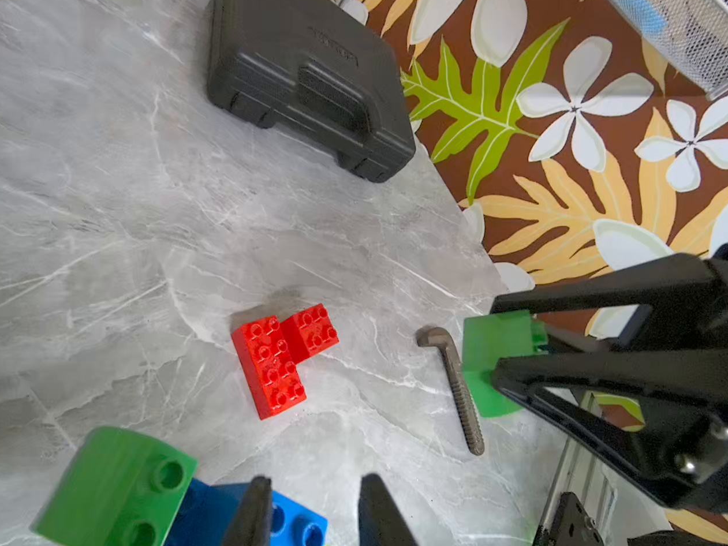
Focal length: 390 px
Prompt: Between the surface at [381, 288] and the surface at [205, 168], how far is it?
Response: 20.8 cm

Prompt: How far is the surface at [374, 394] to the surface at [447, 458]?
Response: 9.9 cm

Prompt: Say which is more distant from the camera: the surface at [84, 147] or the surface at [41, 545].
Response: the surface at [84, 147]

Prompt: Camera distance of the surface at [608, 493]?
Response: 55.5 cm

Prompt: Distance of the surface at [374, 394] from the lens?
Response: 35.2 cm

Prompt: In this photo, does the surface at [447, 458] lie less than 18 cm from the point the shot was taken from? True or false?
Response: false

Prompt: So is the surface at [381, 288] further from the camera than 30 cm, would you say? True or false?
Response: true

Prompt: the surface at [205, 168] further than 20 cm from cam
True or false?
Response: true

